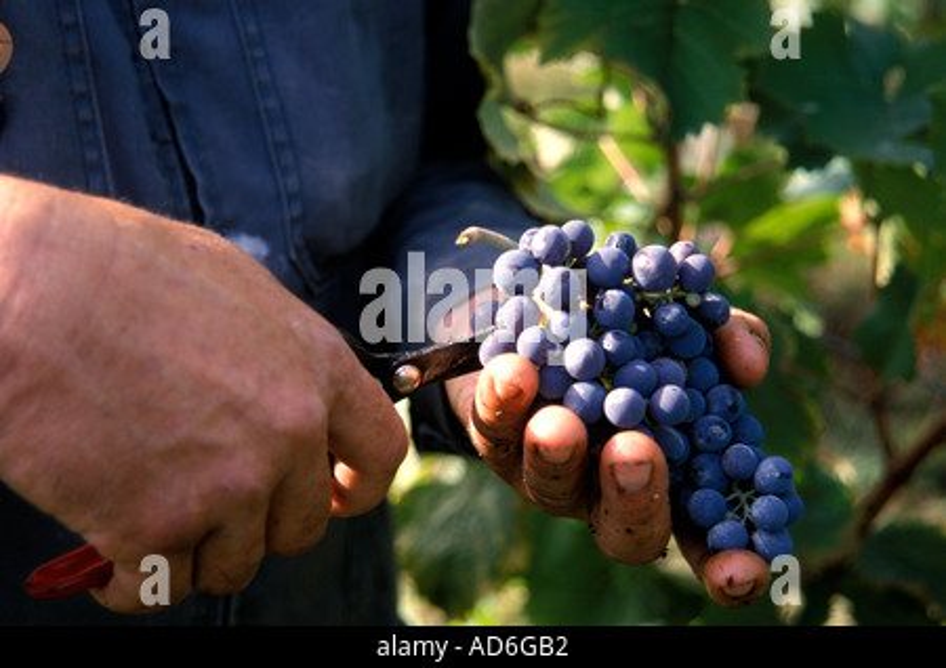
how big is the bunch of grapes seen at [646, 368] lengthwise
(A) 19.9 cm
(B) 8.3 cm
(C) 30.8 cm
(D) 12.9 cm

(D)

